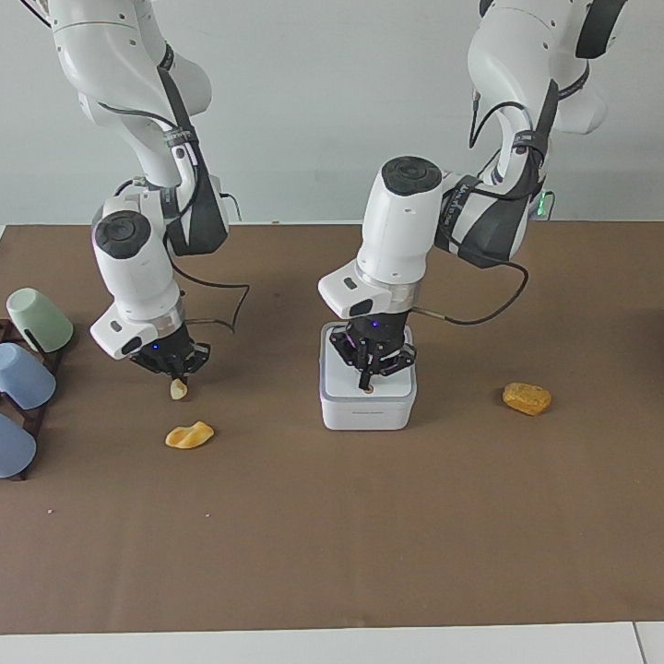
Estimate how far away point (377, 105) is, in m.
1.719
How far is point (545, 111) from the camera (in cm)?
70.3
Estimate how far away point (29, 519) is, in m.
0.859
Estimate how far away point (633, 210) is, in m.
2.123
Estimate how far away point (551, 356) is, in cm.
104.5
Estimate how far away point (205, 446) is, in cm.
93.0
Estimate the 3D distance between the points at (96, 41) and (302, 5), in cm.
91.9
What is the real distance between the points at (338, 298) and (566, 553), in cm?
52.6
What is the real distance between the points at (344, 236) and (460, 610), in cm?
75.4
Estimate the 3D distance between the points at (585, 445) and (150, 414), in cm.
73.5
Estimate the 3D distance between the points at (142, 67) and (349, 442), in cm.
62.8
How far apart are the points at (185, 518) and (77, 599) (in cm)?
17.4
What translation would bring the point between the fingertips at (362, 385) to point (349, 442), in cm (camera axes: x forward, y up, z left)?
7.4, -10.1, 2.2
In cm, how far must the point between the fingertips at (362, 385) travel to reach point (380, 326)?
15.9
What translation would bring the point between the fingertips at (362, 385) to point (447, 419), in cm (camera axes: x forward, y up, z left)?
10.1, -6.7, -14.7
